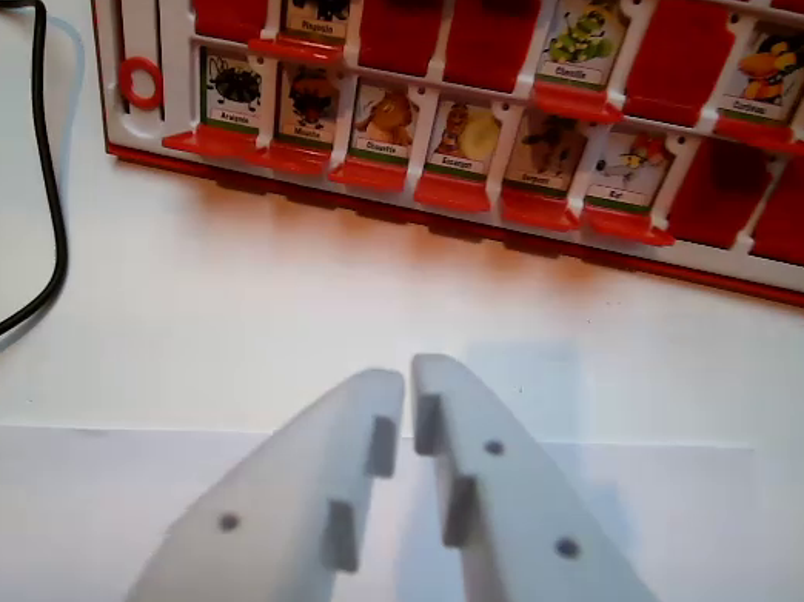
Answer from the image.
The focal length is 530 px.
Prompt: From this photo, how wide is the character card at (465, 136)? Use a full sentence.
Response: The span of the character card at (465, 136) from edge to edge is 25 millimetres.

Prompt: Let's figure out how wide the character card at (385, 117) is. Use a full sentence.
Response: Edge to edge, the character card at (385, 117) spans 24 millimetres.

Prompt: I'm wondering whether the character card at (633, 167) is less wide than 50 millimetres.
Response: yes

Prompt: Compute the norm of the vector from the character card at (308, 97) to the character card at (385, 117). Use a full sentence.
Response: The real-world distance between the character card at (308, 97) and the character card at (385, 117) is approximately 32 millimetres.

